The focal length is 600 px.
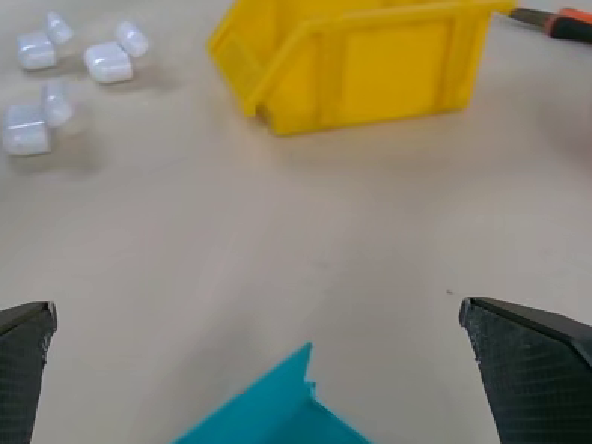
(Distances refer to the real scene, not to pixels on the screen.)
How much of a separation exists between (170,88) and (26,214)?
18.8 centimetres

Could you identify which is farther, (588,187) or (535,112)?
(535,112)

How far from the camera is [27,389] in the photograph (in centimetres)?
8.2

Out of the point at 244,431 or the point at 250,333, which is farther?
the point at 250,333

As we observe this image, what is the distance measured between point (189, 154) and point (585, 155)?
24.8 centimetres

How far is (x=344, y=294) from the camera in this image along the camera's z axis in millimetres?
279

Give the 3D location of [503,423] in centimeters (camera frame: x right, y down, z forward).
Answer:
(3.1, 3.1, 9.1)

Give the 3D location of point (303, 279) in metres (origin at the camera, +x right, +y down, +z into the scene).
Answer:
(0.003, 0.028, 0.286)

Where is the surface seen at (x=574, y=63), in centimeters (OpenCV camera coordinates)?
(22.4, -12.7, 52.0)

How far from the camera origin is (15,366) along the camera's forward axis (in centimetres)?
7.8

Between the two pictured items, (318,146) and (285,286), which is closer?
(285,286)

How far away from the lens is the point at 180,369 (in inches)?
9.31

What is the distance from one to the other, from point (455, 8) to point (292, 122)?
0.119 m

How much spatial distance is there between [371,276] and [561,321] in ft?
0.675

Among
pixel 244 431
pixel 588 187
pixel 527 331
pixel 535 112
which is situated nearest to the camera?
pixel 527 331

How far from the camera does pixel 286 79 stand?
1.241 ft

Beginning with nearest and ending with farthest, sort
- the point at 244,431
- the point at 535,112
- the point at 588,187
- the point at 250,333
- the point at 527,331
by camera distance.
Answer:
the point at 527,331 < the point at 244,431 < the point at 250,333 < the point at 588,187 < the point at 535,112

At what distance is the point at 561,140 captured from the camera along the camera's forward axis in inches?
16.16

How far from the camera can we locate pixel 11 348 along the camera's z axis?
0.254ft

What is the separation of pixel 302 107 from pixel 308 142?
0.91 inches

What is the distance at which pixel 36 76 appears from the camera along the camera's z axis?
49.2 centimetres

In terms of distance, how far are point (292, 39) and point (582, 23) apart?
323 millimetres

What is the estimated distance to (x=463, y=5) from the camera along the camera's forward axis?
0.389m
